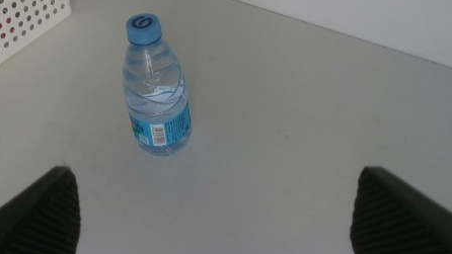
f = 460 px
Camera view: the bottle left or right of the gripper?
That's left.

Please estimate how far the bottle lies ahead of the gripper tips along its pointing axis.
0.302 m along the approach axis.

